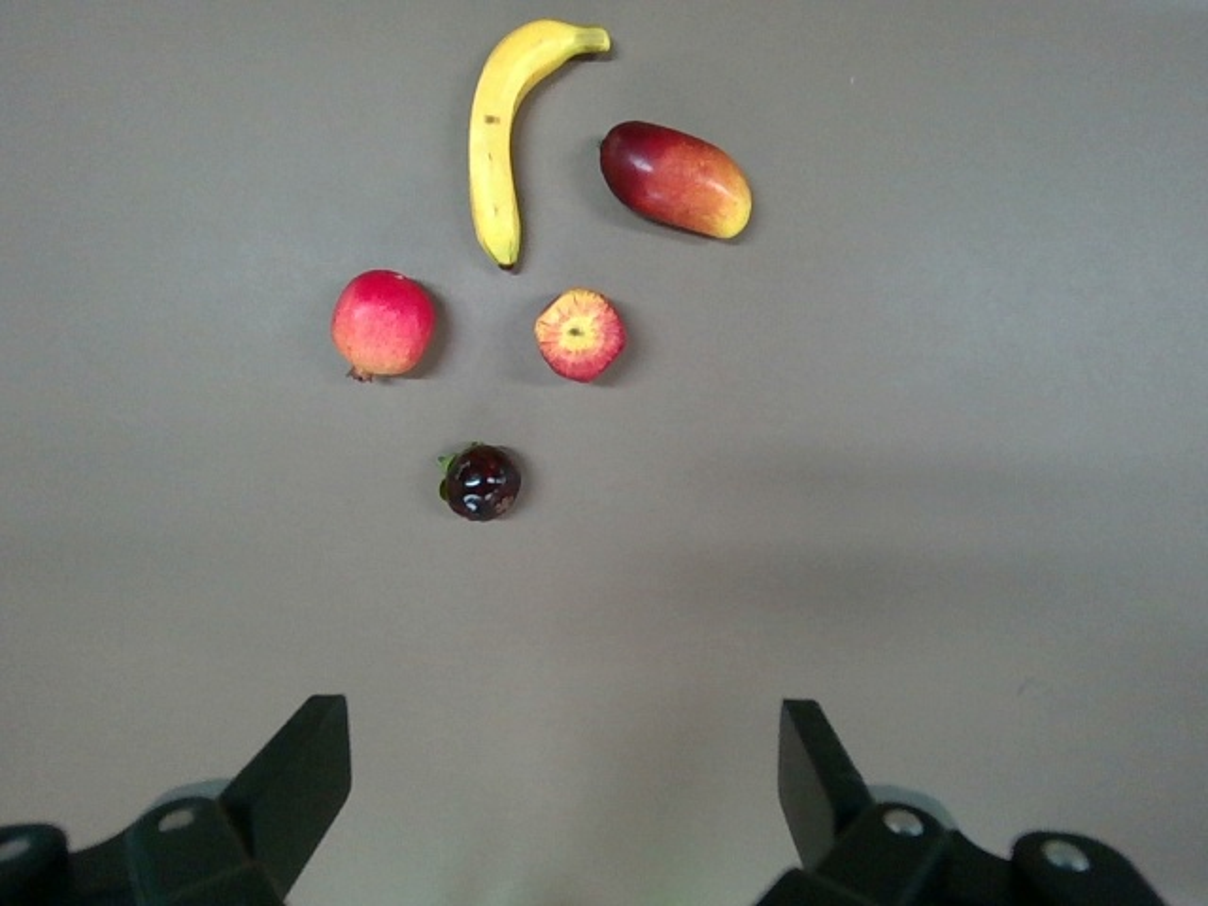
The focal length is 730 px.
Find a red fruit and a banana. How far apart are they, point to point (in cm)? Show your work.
Red fruit: at (384, 319), depth ≈ 53.3 cm
Banana: at (538, 46), depth ≈ 53.9 cm
Offset across the image ≈ 23.3 cm
Depth offset = 53.9 - 53.3 = 0.6 cm
Straight-line distance = √(offset across the image² + depth offset²) = √(23.3² + 0.6²) = 23.3 cm
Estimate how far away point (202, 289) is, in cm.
59.7
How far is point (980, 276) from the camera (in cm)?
58.7
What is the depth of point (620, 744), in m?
0.649
